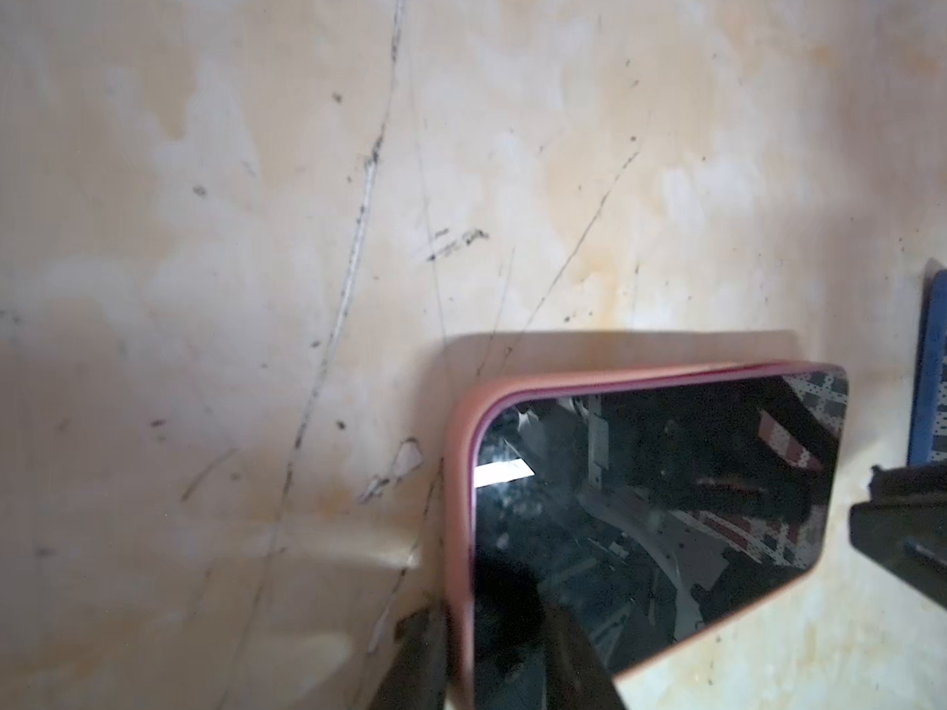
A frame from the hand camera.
(1) the pink phone case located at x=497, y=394 relative to the jaws, all three axes please
Use cm. Answer in a sentence.
Solution: Shift 0 cm right, 4 cm up and 2 cm forward.
